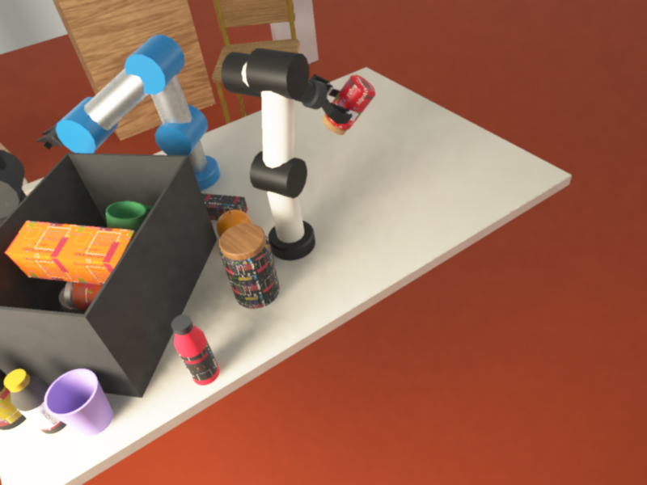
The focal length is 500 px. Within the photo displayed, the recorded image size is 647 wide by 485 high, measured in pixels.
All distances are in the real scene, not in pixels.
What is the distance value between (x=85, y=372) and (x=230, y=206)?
1.533 feet

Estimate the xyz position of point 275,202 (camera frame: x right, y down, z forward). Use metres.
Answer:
(-0.091, -0.075, 0.942)

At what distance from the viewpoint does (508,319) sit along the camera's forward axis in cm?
187.2

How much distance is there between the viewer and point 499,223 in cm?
106.3

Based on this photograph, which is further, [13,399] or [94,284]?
[94,284]

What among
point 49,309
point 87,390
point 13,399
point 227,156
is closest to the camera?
point 13,399

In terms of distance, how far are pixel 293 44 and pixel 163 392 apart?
2340 mm

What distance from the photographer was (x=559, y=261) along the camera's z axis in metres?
2.05

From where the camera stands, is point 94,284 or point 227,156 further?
point 227,156

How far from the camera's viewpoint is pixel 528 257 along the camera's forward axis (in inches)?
81.94

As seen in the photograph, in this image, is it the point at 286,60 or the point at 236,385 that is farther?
the point at 236,385

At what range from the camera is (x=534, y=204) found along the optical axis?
1107 millimetres

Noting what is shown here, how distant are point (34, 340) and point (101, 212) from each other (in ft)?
1.33

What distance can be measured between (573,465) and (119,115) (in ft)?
5.12

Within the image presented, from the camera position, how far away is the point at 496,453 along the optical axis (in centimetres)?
152.8

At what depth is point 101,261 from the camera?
78.9 cm

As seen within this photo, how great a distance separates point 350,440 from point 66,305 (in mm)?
1028

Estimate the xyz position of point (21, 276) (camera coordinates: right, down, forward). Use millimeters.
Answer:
(-538, 60, 891)

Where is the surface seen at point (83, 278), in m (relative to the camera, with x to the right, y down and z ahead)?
(-0.404, 0.061, 0.842)

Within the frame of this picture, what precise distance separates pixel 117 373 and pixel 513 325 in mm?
1486

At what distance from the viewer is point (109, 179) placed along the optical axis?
3.341 feet

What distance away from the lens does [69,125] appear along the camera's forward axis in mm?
1038

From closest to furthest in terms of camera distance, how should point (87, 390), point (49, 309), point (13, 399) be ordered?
1. point (13, 399)
2. point (87, 390)
3. point (49, 309)
